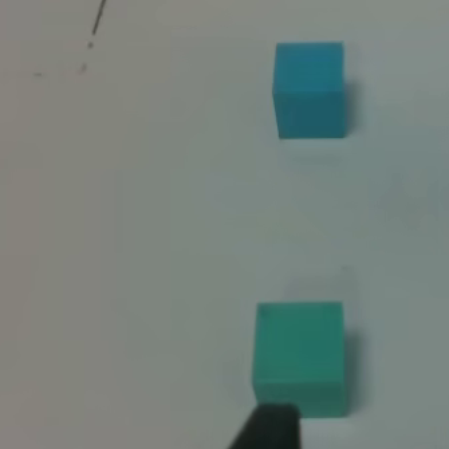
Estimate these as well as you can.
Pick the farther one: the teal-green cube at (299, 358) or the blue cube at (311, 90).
blue cube

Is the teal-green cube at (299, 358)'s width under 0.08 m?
yes

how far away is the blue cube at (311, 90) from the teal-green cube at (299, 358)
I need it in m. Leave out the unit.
0.168

